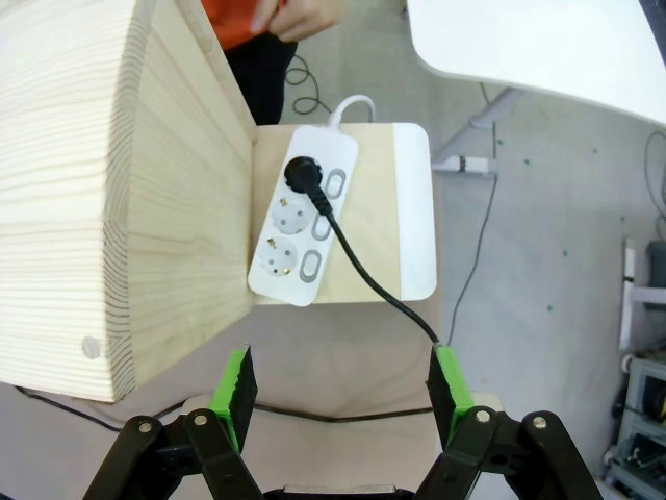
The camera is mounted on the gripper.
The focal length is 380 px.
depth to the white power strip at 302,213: 366 mm
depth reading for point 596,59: 496 mm
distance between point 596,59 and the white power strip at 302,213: 611 mm
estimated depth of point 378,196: 409 mm
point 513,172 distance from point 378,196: 1262 mm
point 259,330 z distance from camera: 450 mm
